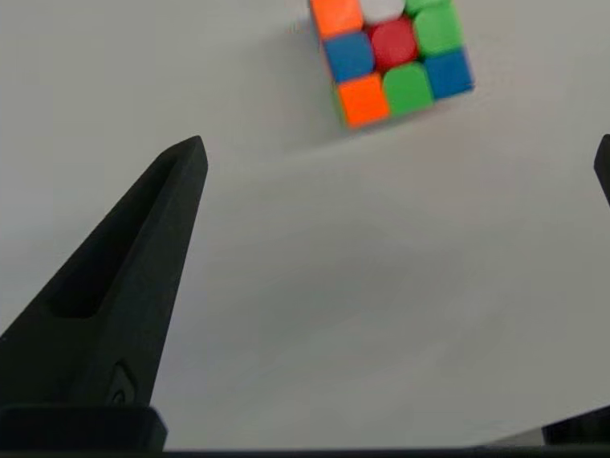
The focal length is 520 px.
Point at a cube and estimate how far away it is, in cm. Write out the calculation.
Pixel: (384, 17)
Edges: (327, 62), (459, 23)
Apparent size = sqrt((459 - 327)^2 + (62 - 23)^2) = 138 px
Actual size ≈ 5.5 cm
Distance = focal length * actual size / apparent size = 520 * 5.5 / 138 = 20.7 cm
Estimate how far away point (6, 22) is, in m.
0.245
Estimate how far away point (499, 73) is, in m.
0.270
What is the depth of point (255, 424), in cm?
28.1
